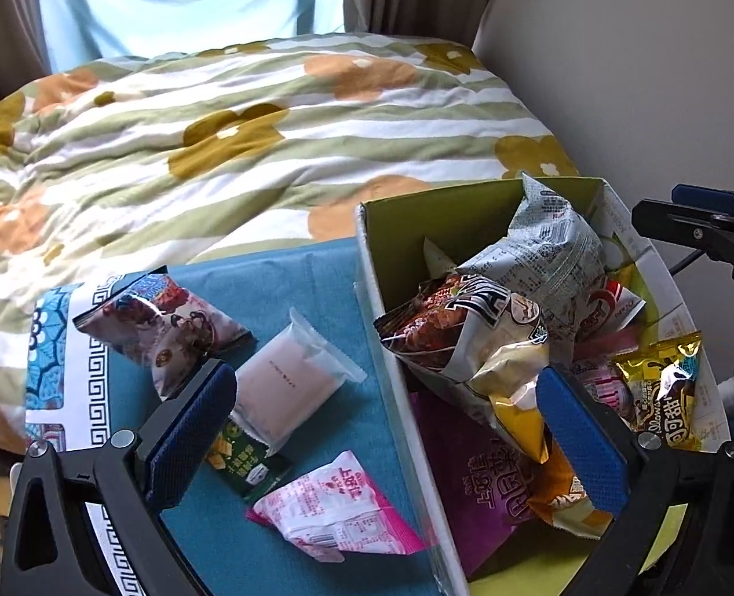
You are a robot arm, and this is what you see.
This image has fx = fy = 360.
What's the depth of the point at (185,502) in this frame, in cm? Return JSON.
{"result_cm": 25}
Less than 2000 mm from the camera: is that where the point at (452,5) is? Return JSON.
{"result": true}
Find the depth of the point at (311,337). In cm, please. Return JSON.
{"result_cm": 30}
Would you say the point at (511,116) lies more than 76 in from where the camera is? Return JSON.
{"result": false}
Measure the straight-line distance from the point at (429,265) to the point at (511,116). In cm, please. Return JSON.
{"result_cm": 81}
